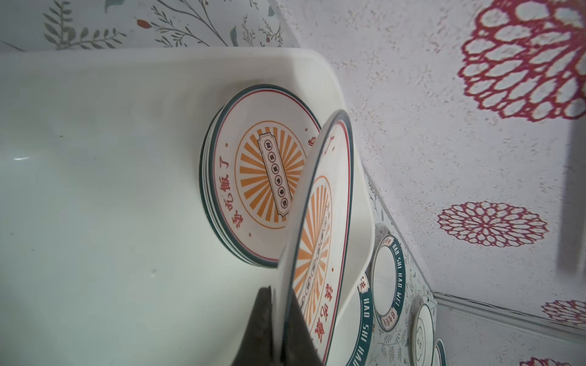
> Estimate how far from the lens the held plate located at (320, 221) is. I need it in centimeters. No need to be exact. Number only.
17
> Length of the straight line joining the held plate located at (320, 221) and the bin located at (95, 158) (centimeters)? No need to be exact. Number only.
17
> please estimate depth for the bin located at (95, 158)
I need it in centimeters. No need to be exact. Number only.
14
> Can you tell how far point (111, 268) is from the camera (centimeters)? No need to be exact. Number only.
15
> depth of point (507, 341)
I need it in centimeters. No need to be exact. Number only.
64
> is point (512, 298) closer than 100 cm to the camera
yes
